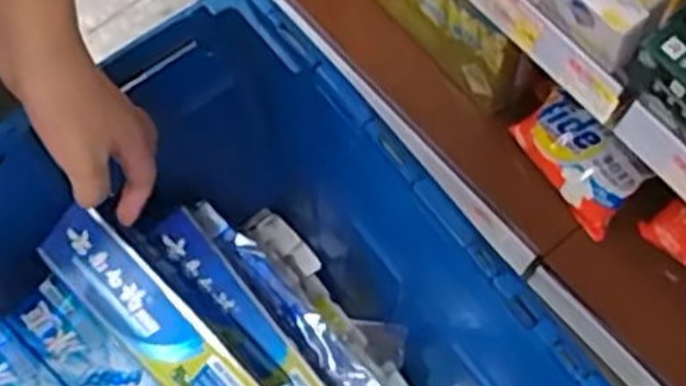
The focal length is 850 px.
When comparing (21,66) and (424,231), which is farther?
(424,231)

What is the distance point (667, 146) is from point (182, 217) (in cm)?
45.1

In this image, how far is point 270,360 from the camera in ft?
1.96

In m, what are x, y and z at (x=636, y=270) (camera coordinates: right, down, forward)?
(0.395, 0.104, 1.120)

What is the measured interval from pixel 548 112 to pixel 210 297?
64.9cm

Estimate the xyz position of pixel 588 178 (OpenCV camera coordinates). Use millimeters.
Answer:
(315, -17, 1083)

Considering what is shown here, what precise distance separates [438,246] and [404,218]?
3.3 cm

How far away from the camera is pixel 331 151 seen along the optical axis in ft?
1.96

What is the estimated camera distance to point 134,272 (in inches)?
23.24

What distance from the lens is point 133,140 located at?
507mm

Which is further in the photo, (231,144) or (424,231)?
(231,144)

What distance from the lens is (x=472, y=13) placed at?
42.02 inches

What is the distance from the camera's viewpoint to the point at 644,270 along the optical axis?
112.4cm

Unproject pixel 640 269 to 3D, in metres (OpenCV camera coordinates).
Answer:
(0.401, 0.103, 1.121)

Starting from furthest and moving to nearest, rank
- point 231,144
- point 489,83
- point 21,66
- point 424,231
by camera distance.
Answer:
point 489,83 → point 231,144 → point 424,231 → point 21,66

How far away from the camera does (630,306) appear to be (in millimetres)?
1105

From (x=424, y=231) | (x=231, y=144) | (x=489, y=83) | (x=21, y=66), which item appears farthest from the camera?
(x=489, y=83)

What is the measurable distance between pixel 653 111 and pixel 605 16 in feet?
0.32

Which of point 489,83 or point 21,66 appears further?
point 489,83

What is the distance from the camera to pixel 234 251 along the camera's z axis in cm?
67.0

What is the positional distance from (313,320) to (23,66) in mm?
291

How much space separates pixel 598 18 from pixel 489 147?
44.1cm

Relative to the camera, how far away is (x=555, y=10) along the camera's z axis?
32.59 inches
